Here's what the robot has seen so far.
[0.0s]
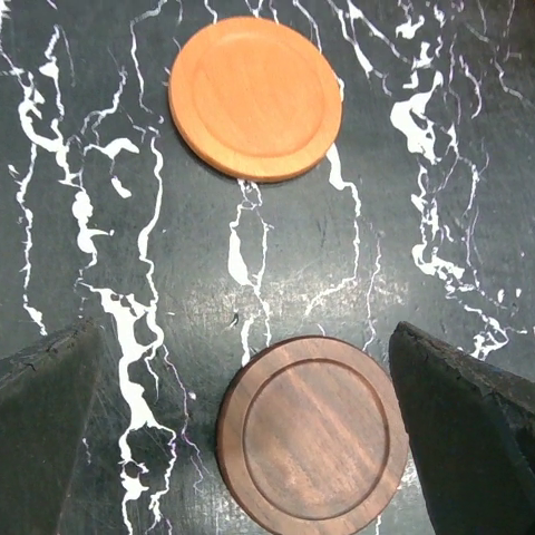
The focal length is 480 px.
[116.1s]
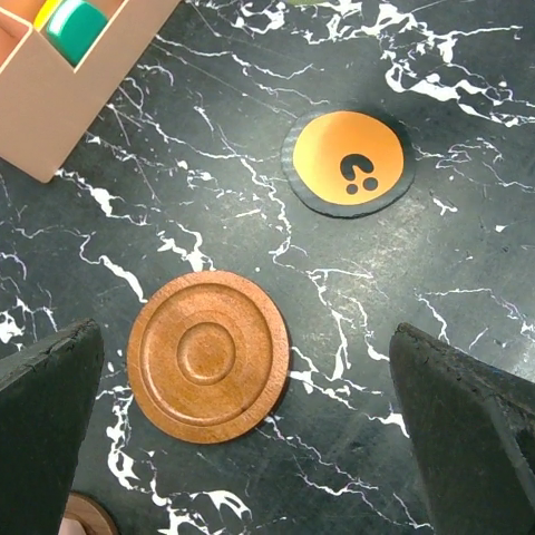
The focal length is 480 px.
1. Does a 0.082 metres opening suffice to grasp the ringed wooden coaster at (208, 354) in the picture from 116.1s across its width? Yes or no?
No.
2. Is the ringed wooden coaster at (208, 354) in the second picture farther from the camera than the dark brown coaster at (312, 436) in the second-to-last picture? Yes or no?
Yes.
